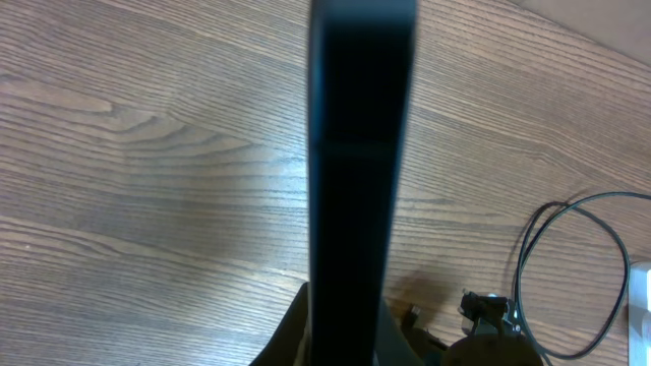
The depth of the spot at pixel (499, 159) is 16.0 in.
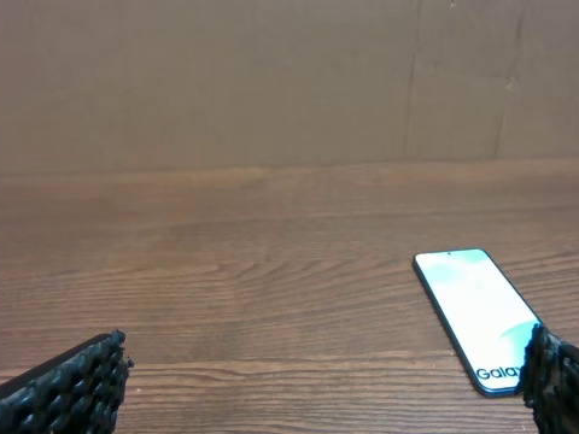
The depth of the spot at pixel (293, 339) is 12.3 in.
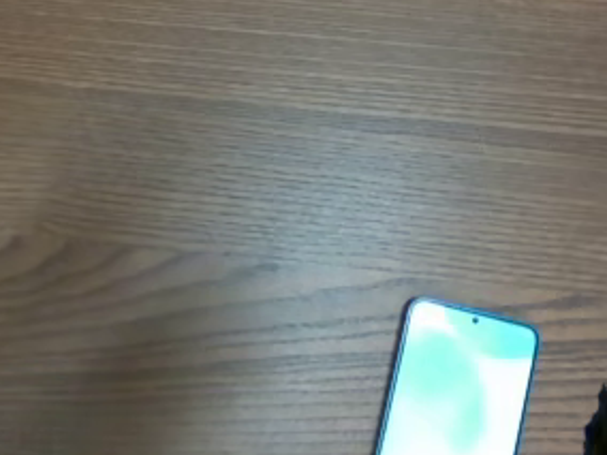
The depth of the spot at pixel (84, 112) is 15.3 in.
